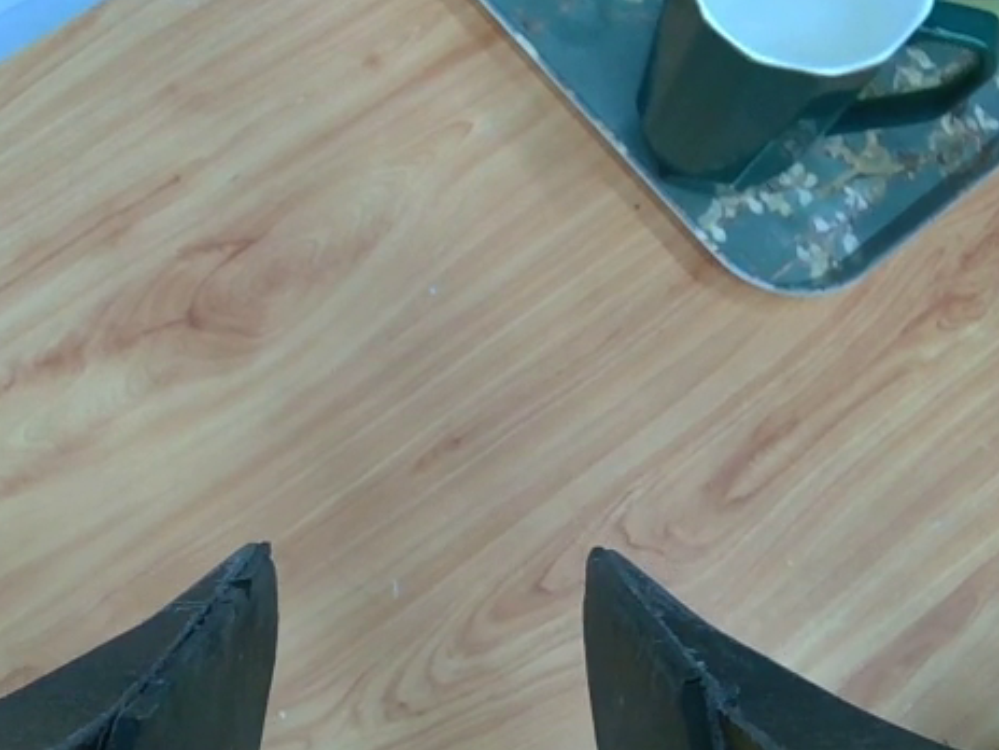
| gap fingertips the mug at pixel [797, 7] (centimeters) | 25 |
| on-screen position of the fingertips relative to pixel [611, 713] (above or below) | above |
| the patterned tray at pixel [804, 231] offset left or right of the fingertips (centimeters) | right 16 |
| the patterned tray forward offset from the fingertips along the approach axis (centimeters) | 25 |
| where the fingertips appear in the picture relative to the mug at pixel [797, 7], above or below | below |
